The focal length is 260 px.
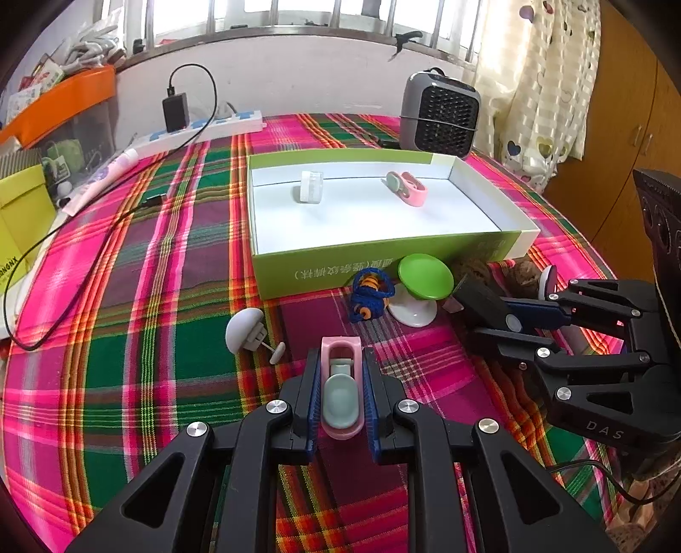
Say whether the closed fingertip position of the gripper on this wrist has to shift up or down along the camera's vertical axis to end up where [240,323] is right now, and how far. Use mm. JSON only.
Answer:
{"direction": "up", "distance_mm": 19}

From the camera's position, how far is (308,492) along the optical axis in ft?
0.294

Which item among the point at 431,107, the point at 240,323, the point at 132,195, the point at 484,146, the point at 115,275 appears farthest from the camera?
the point at 484,146

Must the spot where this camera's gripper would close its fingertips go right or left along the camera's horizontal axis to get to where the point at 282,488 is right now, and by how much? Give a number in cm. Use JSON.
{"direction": "left", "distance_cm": 2.5}

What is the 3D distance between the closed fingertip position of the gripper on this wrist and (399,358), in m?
0.034

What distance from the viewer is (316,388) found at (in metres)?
0.091

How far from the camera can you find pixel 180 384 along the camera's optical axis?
0.114 metres

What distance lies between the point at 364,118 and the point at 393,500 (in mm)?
603

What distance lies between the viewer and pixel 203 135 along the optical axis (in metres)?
0.331

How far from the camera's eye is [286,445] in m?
0.067

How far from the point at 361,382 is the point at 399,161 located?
0.791ft

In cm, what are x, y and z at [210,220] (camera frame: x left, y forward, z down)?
(11.1, 19.9, -5.9)

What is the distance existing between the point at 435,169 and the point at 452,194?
0.038 m

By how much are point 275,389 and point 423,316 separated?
95 mm

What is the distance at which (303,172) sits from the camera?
206mm

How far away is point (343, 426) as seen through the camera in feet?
0.310

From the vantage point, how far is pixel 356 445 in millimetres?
106

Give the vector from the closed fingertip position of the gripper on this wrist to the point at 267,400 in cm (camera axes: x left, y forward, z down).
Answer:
(3.5, -1.4, 1.9)

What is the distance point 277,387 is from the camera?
4.77 inches

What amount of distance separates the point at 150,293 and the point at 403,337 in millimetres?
169

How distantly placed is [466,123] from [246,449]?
40.5 cm

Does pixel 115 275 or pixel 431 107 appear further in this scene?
pixel 431 107

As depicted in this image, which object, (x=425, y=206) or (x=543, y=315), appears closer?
(x=543, y=315)

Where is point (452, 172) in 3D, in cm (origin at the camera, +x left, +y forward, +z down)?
(-13.9, 28.2, -14.5)

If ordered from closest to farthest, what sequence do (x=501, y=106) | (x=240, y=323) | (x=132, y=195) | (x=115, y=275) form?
(x=240, y=323)
(x=115, y=275)
(x=132, y=195)
(x=501, y=106)

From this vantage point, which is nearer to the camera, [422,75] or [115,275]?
[115,275]

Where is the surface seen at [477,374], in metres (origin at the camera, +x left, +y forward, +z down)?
(-0.080, 0.133, 0.050)
